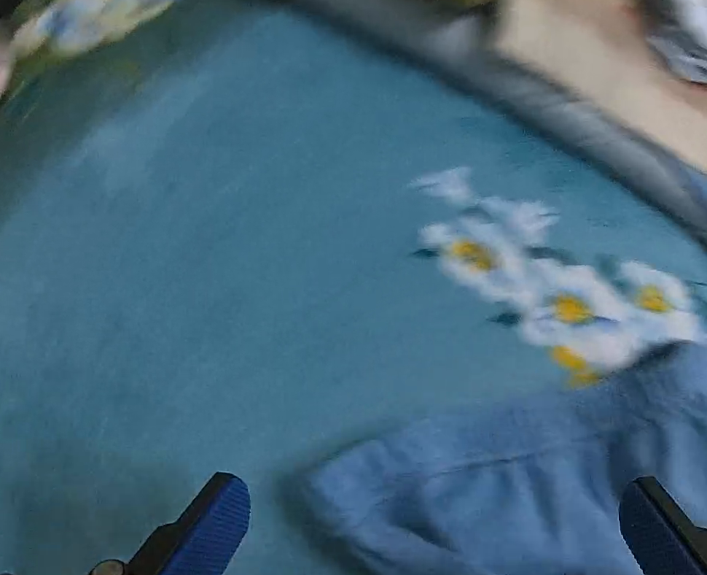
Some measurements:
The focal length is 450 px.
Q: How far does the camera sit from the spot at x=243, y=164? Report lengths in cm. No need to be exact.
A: approximately 23 centimeters
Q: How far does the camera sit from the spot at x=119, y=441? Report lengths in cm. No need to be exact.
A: approximately 16 centimeters
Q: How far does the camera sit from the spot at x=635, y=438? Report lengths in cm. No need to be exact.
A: approximately 17 centimeters
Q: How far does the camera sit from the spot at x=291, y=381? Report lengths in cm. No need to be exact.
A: approximately 19 centimeters
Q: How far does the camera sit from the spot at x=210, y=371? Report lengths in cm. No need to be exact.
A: approximately 18 centimeters
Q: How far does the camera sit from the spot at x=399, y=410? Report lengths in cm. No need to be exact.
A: approximately 19 centimeters
